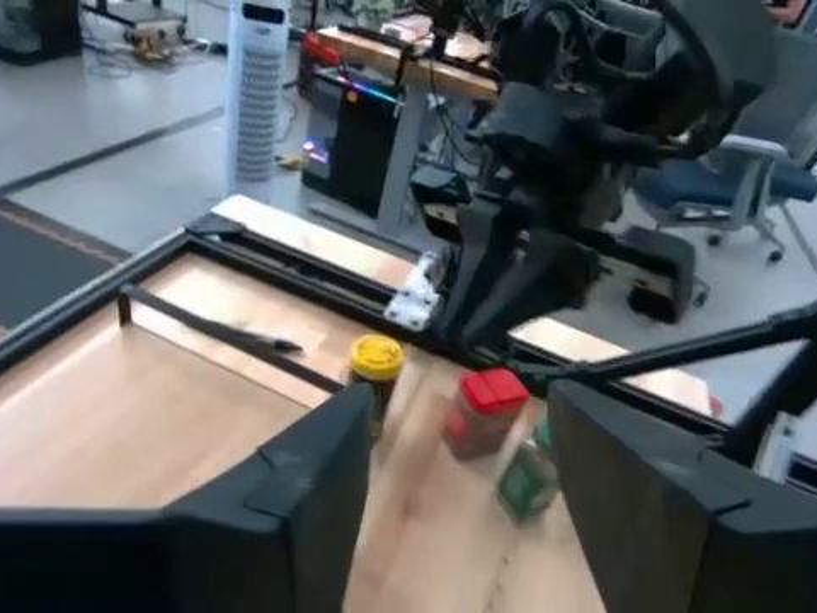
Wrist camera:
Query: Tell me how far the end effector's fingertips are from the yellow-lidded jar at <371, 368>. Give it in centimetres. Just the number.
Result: 38.6
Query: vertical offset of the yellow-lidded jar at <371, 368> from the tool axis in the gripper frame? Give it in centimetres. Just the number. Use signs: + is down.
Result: 16.1
